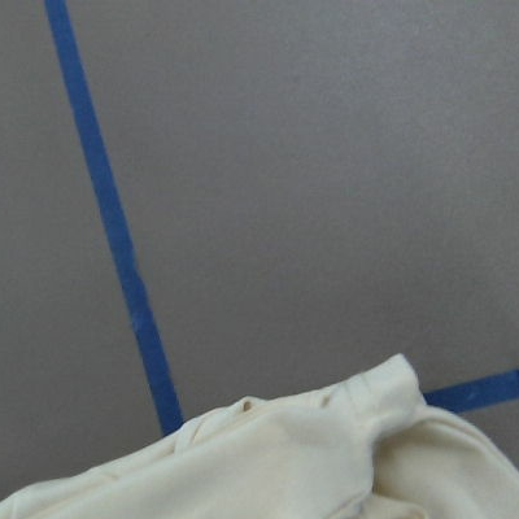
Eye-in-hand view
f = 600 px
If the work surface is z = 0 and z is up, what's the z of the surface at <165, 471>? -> around 0.026m
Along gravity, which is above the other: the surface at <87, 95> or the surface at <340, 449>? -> the surface at <340, 449>
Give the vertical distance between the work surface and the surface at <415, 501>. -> around 0.024m
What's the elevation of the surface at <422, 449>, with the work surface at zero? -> around 0.022m
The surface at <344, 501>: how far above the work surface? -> around 0.030m
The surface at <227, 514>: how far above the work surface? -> around 0.032m
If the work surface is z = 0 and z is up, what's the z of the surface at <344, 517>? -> around 0.031m
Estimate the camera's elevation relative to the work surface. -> around 0.234m
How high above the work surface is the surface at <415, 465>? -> around 0.022m
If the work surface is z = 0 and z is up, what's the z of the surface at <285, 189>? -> around 0.000m
